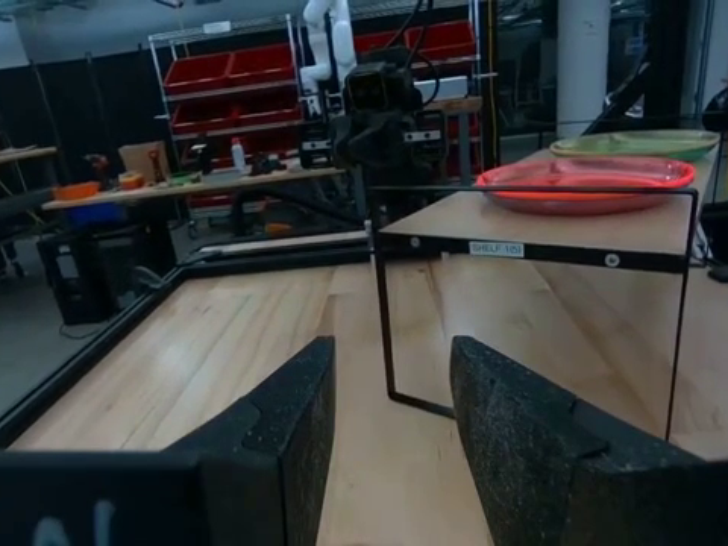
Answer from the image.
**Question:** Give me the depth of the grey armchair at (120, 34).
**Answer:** I can't tell, because I don't see any grey armchair.

